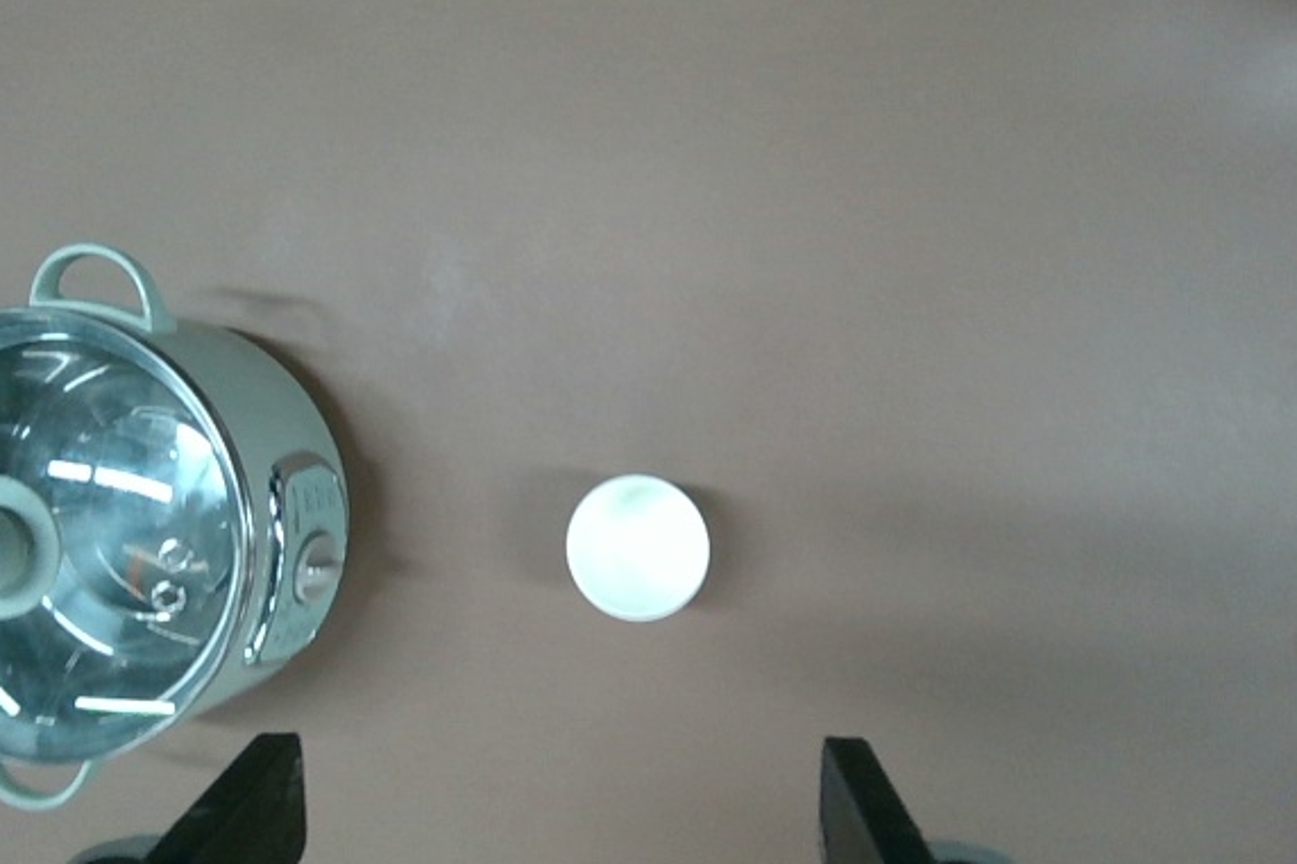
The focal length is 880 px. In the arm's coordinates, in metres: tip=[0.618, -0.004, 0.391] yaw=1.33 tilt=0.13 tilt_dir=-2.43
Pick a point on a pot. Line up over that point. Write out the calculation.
Pot: pixel (119, 500)
Spot straight below the gripper: (663, 558)
Error right in the picture ≈ -0.312 m
Error up in the picture ≈ 0.037 m
Picture right, in the arm's axes = (cos(yaw), sin(yaw)) = (cos(1.33), sin(1.33)) = (0.238, 0.971)
Picture up, in the arm's axes = (-sin(yaw), cos(yaw)) = (-0.971, 0.238)
Move = error right × picture right + error up × picture up = -0.312 × (0.238, 0.971) + 0.037 × (-0.971, 0.238) = (-0.110, -0.294) m
Goal = tip + move = (0.618, -0.004) + (-0.110, -0.294) = (0.508, -0.298) m
Length of the move = √((-0.110)² + (-0.294)²) = 0.314 m
Lined up before the move (within 0.02 m)? 0.314 ≥ 0.02, so no
